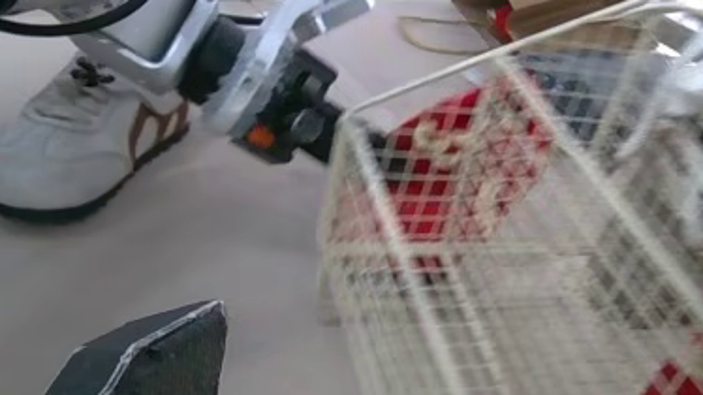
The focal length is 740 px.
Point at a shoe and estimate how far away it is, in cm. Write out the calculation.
Location: (91, 128)
Edge pixels: (33, 98), (117, 189)
Apparent size = sqrt((117 - 33)^2 + (189 - 98)^2) = 124 px
True size ≈ 7.1 cm
Depth = focal length * true size / apparent size = 740 * 7.1 / 124 = 42.4 cm
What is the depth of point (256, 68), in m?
0.368
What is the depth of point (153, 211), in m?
0.435
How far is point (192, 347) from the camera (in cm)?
9.1
